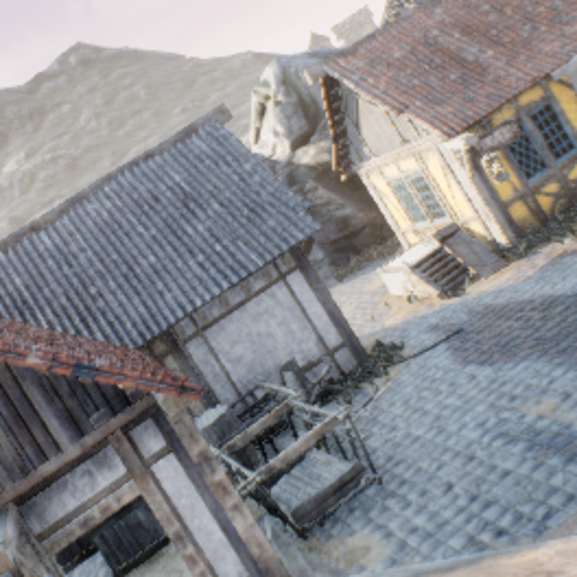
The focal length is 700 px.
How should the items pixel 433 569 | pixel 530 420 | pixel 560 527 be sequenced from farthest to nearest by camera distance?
pixel 530 420
pixel 560 527
pixel 433 569

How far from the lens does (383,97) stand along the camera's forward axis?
1615cm

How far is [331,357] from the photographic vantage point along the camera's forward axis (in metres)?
14.4

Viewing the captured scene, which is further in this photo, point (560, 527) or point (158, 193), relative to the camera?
point (158, 193)

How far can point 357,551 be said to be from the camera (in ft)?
29.8

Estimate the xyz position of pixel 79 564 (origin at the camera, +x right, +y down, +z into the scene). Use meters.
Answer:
(-3.98, 5.16, 13.04)

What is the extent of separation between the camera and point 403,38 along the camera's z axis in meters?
17.3

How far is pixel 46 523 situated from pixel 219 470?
6.60ft

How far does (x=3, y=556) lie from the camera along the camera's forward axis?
19.3 ft

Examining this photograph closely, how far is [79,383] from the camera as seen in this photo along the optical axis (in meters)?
7.41

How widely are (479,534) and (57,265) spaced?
29.0ft

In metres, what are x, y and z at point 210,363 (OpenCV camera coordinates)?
(-1.59, 1.43, 13.62)

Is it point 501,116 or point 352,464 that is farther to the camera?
point 501,116

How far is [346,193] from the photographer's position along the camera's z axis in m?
23.9

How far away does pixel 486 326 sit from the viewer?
13465mm

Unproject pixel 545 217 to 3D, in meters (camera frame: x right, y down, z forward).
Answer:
(5.38, -1.63, 16.52)

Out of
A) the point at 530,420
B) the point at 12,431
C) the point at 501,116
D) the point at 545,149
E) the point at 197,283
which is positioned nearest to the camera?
the point at 12,431

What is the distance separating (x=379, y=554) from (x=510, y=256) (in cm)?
919

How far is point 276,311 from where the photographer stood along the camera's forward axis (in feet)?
46.2

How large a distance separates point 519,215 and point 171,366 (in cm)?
833

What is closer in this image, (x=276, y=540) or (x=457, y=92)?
(x=276, y=540)

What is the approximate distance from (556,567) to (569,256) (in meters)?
12.7

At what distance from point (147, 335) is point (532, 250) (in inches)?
327
